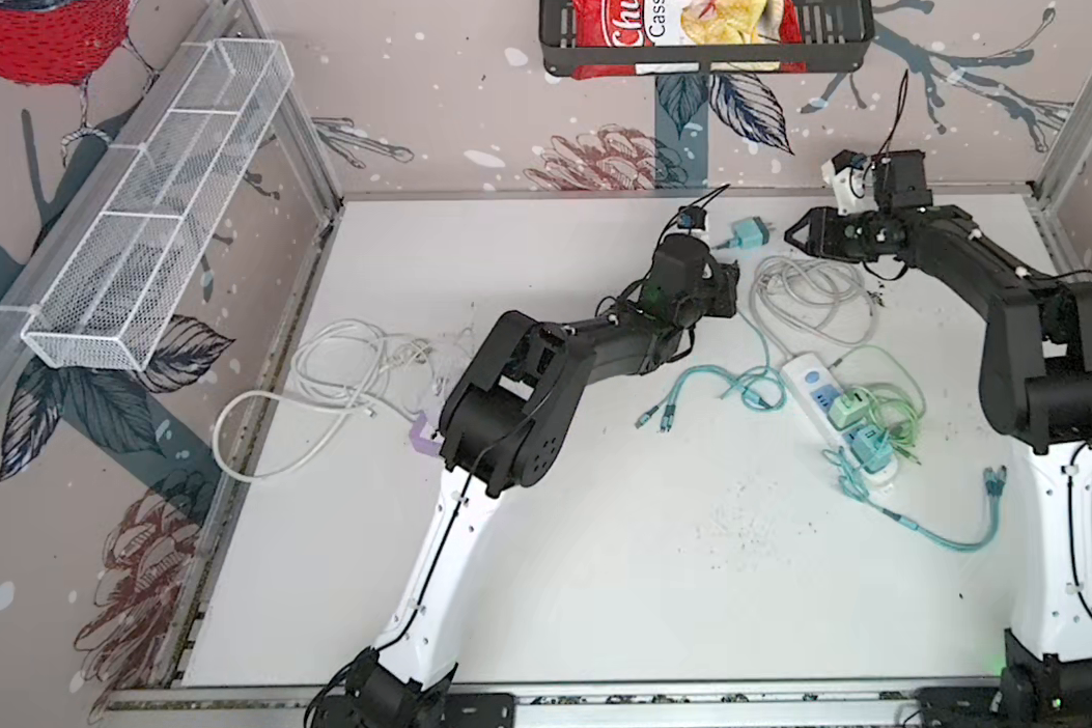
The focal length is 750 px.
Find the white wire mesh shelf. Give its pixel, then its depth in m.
(163, 196), 0.811 m
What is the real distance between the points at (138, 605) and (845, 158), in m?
0.98
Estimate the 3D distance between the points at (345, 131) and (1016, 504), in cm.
105.3
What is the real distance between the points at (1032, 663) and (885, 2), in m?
0.81
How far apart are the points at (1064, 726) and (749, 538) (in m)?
0.34
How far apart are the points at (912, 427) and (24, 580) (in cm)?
93.0
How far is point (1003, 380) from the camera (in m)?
0.64
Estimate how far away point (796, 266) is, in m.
1.12
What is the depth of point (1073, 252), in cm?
121.8
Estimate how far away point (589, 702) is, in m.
0.77
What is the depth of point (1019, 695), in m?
0.66
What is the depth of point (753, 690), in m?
0.78
